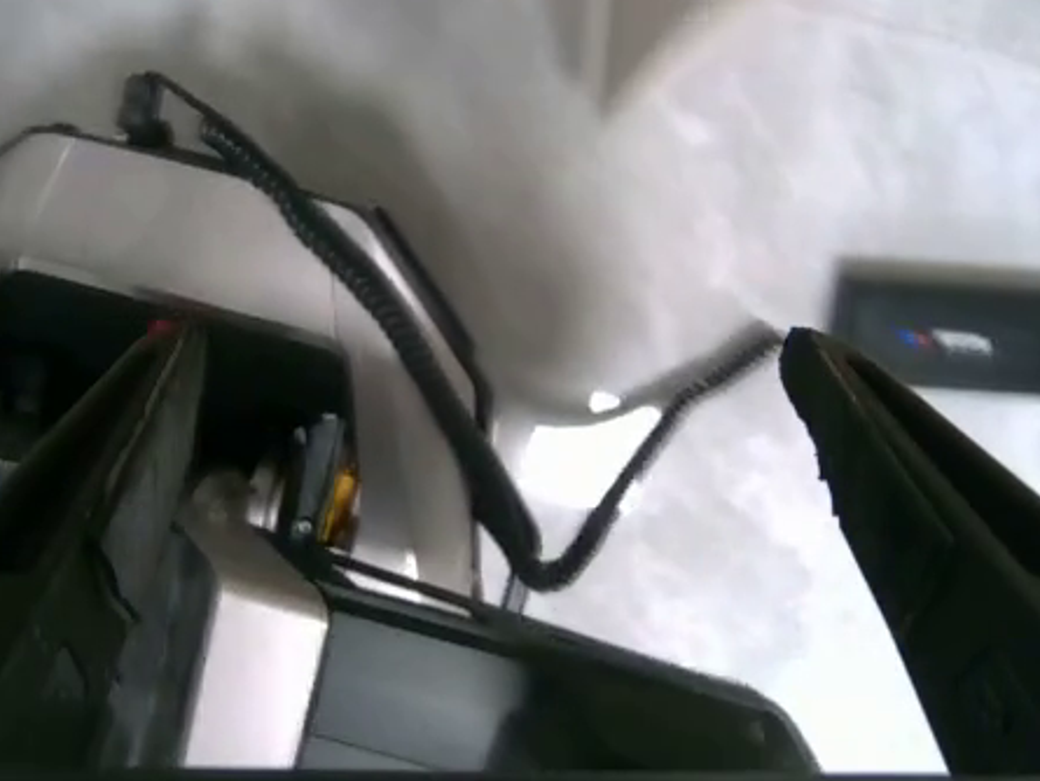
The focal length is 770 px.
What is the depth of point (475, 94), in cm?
71.4
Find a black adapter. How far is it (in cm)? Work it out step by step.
Location: (957, 328)
Edge pixels: (954, 386), (962, 267)
Apparent size = sqrt((962 - 954)^2 + (386 - 267)^2) = 119 px
Real size: about 11.0 cm
Depth = focal length * real size / apparent size = 770 * 11.0 / 119 = 71.2 cm
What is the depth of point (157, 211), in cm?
50.9
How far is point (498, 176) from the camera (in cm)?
72.8
